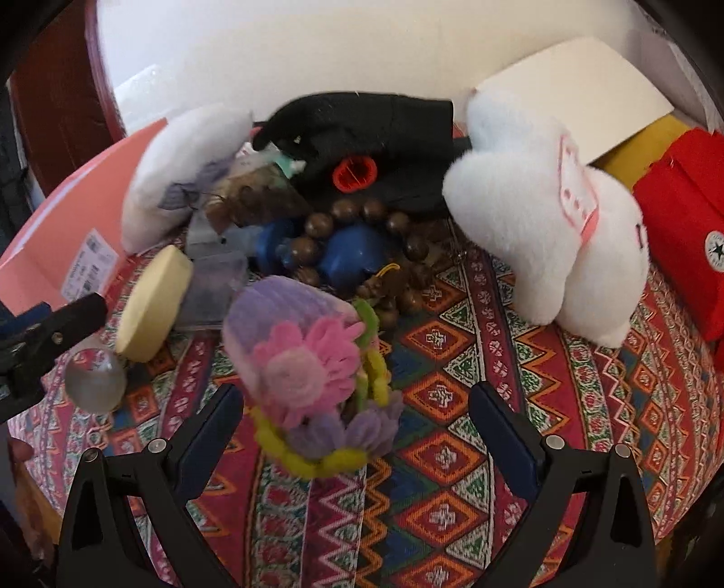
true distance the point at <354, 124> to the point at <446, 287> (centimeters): 15.4
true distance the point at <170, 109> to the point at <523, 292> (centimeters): 101.8
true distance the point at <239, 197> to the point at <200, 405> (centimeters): 16.1
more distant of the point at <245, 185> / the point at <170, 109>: point at <170, 109>
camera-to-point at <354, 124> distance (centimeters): 19.2
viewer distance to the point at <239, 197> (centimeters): 20.0
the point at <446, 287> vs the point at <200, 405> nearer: point at <200, 405>
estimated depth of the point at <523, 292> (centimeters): 14.5
